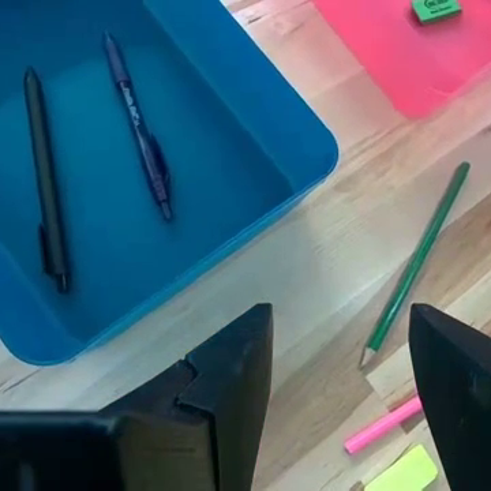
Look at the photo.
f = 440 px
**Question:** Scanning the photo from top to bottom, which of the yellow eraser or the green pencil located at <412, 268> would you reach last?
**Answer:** the yellow eraser

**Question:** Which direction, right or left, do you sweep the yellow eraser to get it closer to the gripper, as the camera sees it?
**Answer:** left

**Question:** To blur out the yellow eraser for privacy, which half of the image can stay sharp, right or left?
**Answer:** left

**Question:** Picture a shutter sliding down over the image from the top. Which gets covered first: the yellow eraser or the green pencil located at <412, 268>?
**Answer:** the green pencil

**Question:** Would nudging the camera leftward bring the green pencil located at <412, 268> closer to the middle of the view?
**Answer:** no

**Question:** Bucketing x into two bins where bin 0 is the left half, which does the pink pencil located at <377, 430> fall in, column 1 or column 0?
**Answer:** column 1

